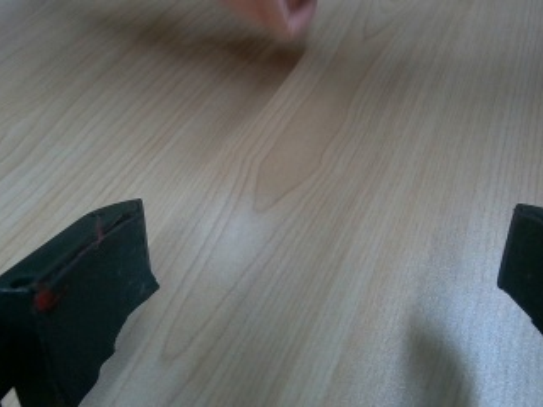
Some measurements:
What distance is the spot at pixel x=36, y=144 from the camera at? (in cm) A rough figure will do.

17

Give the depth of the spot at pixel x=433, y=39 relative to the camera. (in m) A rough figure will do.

0.20

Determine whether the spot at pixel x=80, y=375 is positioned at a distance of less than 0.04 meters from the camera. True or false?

false

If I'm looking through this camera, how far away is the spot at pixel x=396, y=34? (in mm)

204

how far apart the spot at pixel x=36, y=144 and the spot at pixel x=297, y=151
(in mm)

120

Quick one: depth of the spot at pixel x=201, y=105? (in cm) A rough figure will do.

18

